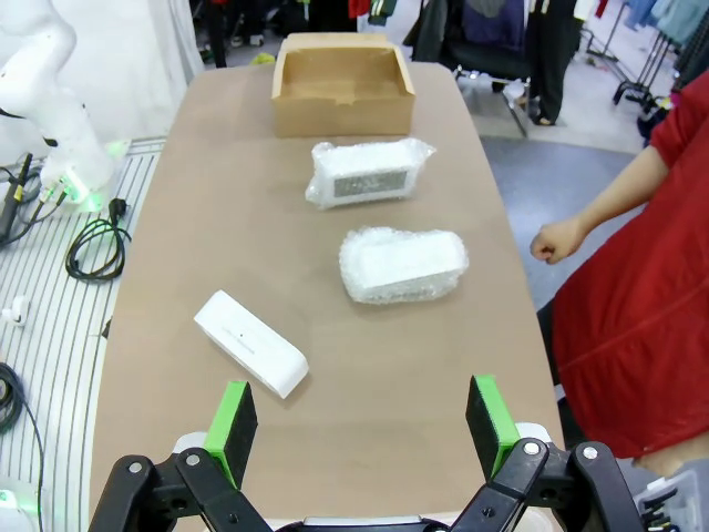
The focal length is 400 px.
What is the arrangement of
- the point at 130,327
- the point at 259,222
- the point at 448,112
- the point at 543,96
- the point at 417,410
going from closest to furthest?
the point at 417,410 < the point at 130,327 < the point at 259,222 < the point at 448,112 < the point at 543,96

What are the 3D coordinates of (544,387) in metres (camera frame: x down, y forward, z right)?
(0.146, 0.469, 0.245)

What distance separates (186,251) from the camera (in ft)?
1.85

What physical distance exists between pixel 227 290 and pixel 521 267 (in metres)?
0.42

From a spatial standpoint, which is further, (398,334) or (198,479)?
(398,334)

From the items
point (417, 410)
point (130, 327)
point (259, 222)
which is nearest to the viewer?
point (417, 410)

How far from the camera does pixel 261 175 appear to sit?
2.114 ft

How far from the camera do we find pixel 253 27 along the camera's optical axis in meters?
2.43

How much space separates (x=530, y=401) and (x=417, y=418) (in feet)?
0.49

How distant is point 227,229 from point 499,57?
6.202 ft

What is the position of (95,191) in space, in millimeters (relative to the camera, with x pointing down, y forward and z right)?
(-191, 781, -595)

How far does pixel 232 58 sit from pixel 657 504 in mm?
3417

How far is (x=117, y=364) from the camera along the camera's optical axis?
46.6 centimetres

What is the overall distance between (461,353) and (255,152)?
0.48 meters

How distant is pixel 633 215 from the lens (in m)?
1.85

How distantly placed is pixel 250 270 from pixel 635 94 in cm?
352.2

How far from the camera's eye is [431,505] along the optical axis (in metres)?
0.40

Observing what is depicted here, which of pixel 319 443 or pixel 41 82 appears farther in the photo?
pixel 41 82

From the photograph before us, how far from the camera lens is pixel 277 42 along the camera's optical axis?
8.333ft

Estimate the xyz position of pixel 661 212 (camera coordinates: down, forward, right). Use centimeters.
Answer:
(-8.0, 41.0, 39.6)

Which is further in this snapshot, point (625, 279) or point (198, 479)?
point (625, 279)

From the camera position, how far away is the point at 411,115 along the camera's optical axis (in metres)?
0.67

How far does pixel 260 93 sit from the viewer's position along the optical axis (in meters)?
0.77
